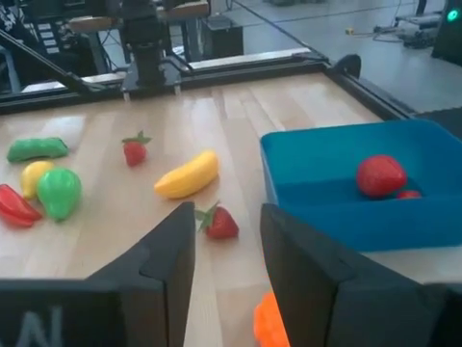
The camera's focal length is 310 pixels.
1. If two balls were rolled at equal speed straight from the camera, one to the orange toy @ (269,331) and one to the round red toy @ (380,174), which object would be hit later, the orange toy @ (269,331) or the round red toy @ (380,174)?
[A] the round red toy
[B] the orange toy
A
2. If the round red toy @ (380,174) were pushed directly away from the centre of the photo, which way would it move in the image, right or left?
[A] right
[B] left
A
3. If this photo were cut into a left photo and a right photo, which one, right or left, would the round red toy @ (380,174) mostly be missing from?
[A] left
[B] right
A
4. Pulled directly away from the camera, would the orange toy @ (269,331) lead the way ahead of the round red toy @ (380,174)?
[A] yes
[B] no
B
